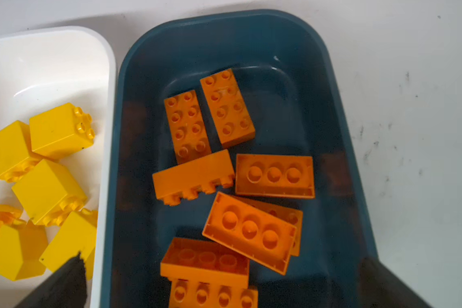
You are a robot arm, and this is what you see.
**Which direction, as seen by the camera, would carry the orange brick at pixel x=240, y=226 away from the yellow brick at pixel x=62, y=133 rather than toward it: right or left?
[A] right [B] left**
A

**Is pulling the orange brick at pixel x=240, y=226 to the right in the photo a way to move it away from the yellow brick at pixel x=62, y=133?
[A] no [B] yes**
B

